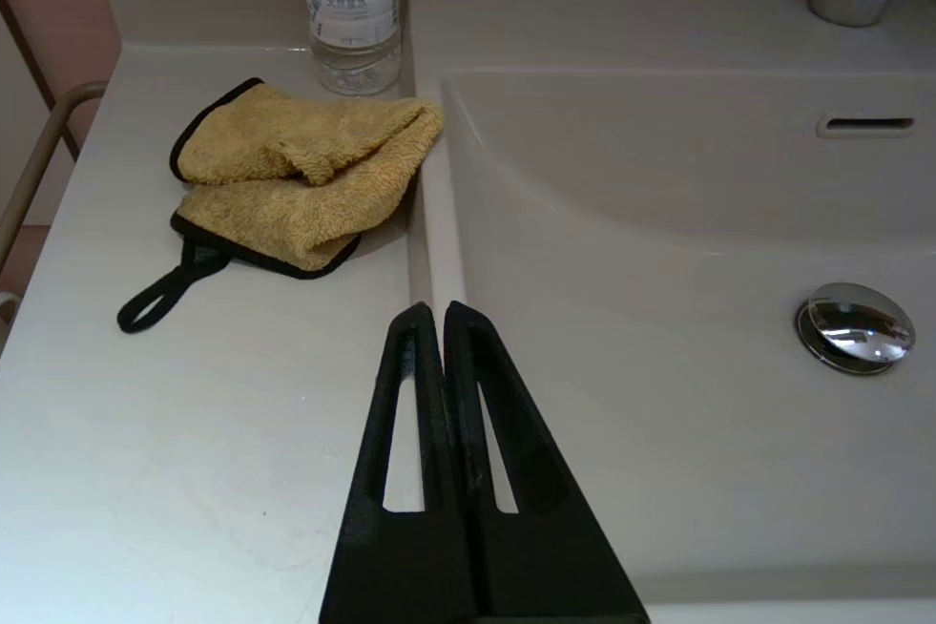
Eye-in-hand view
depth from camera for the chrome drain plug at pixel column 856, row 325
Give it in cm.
40.0 cm
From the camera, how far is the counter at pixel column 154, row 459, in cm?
28.5 cm
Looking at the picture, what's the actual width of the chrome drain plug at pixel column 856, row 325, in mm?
65 mm
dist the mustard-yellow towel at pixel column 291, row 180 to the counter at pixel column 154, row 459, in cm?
16.4 cm
